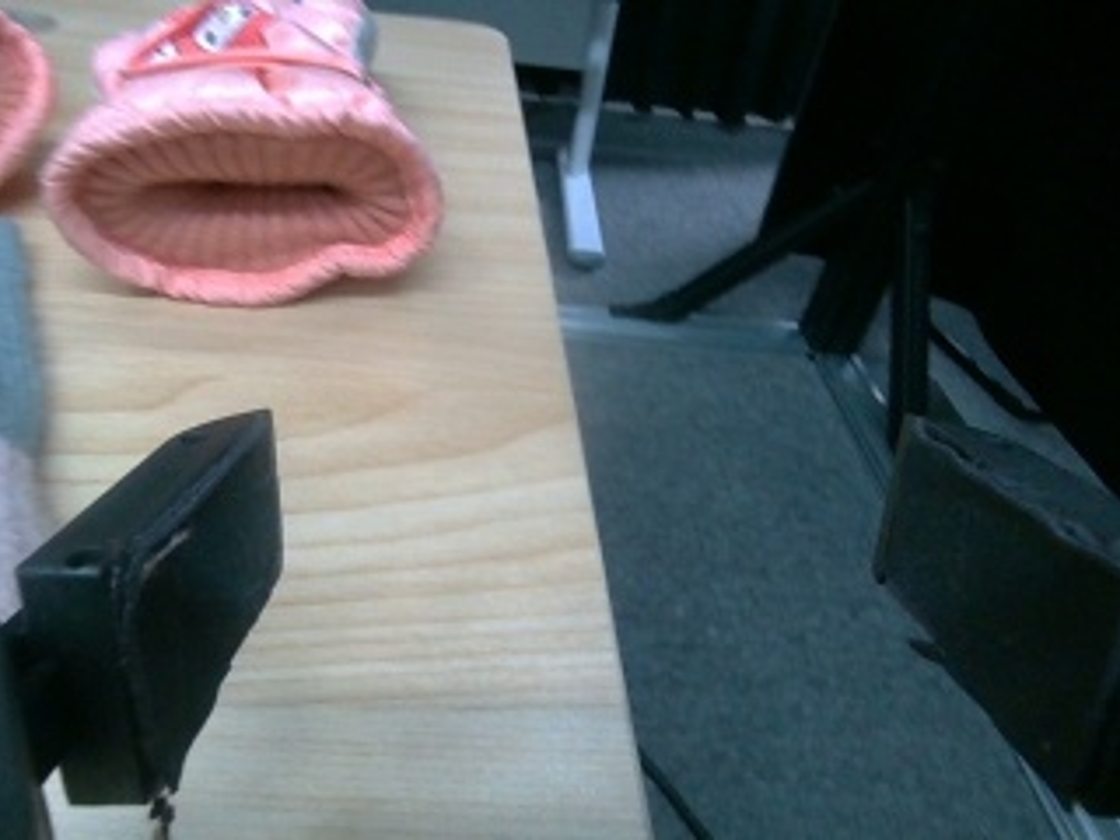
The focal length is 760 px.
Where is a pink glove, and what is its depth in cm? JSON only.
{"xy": [243, 187], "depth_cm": 19.9}
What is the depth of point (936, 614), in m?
0.083
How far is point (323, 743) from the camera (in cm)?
12.3
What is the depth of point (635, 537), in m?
0.949
